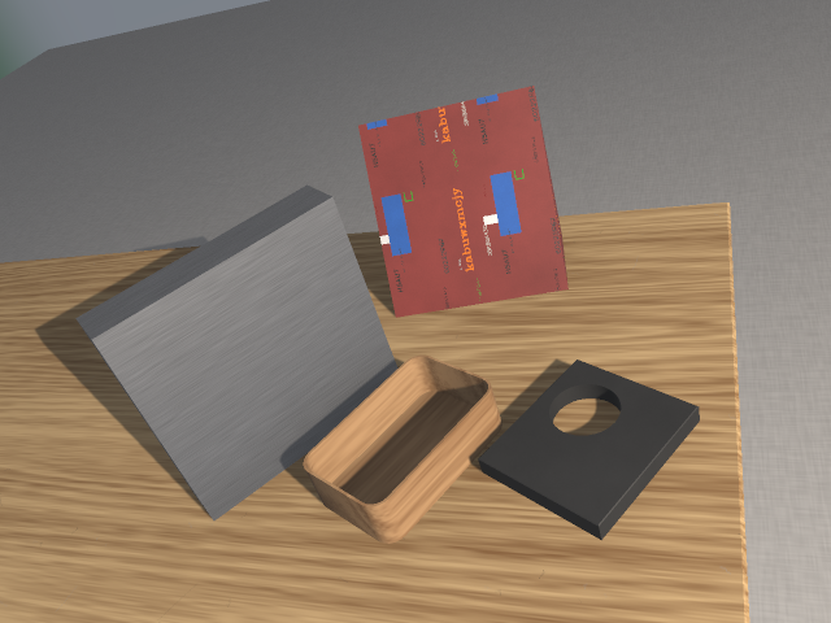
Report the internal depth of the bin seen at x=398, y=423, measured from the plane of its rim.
2.9 cm
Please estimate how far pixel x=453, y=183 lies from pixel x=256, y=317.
18.8 cm
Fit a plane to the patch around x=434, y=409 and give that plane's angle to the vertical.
90°
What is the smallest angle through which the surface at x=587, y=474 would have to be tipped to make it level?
0°
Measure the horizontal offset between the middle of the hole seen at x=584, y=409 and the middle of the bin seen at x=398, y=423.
10.1 cm
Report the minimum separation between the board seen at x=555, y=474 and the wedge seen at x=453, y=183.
8.5 cm
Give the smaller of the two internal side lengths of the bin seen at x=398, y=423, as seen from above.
6.1 cm
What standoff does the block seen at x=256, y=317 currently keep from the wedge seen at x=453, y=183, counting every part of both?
5.1 cm
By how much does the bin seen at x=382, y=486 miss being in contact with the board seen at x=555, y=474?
1.0 cm
